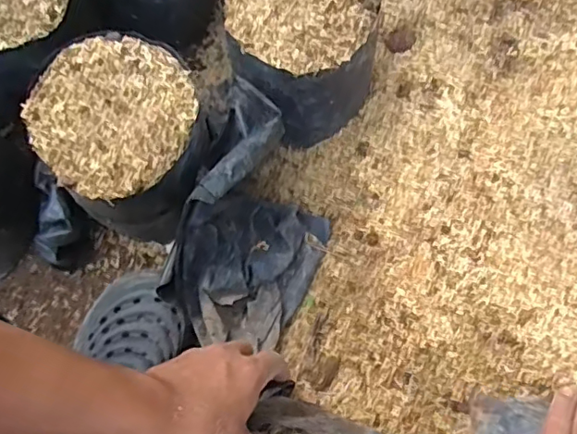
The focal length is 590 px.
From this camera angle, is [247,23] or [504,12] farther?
[504,12]

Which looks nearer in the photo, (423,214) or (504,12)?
(423,214)

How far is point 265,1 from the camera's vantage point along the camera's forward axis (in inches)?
24.08

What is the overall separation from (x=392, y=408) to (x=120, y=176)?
0.358 meters

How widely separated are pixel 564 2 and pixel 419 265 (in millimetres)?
378

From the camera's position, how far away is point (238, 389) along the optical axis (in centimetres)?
38.4

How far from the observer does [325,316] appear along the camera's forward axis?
2.117 feet

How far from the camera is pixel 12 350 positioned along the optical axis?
27.2 centimetres

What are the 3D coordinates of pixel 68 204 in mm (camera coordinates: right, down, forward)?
(-229, -12, 607)

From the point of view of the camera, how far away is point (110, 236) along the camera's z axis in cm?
68.5

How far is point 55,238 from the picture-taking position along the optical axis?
2.015 ft

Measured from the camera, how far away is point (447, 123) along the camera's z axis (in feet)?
2.196

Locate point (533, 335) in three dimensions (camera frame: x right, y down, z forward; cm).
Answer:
(24.2, 11.9, 58.1)

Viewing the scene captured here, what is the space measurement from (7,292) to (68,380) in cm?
42.6

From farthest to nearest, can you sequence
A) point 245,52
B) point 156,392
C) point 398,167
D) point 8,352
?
point 398,167
point 245,52
point 156,392
point 8,352

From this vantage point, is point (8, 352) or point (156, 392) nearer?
point (8, 352)

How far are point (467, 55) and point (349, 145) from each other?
0.189m

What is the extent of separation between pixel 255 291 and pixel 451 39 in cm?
39.7

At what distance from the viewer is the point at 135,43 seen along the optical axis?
0.575 m

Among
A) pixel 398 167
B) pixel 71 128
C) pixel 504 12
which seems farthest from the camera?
pixel 504 12

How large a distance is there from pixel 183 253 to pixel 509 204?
1.129ft

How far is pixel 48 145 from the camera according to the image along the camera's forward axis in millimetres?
532

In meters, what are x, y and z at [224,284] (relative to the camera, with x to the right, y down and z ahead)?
(-0.066, 0.069, 0.590)
